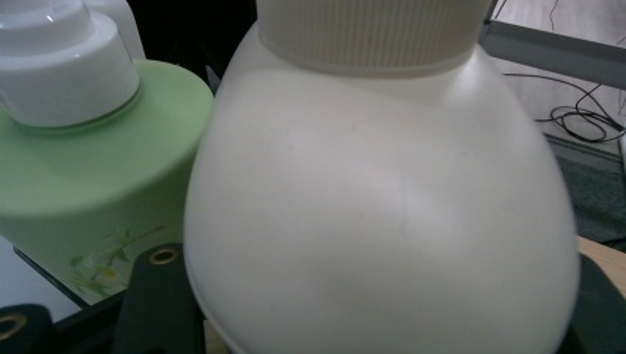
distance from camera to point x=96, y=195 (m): 0.08
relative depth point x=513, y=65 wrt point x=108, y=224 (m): 1.62
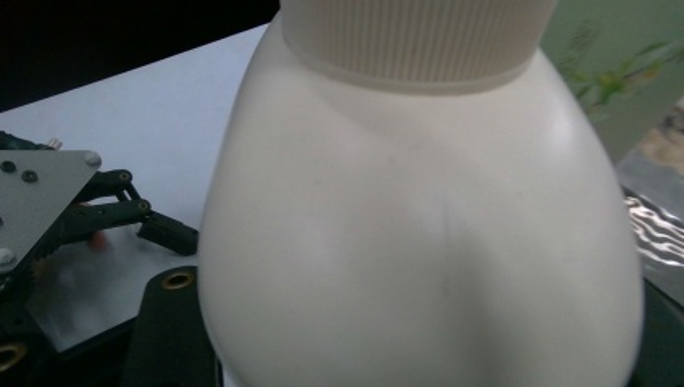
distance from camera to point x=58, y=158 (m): 0.15
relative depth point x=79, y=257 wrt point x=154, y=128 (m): -0.08
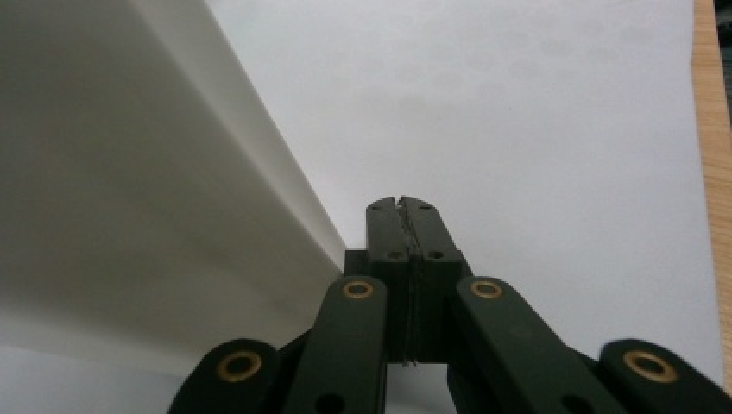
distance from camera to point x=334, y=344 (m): 0.06
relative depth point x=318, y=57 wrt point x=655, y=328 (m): 0.08
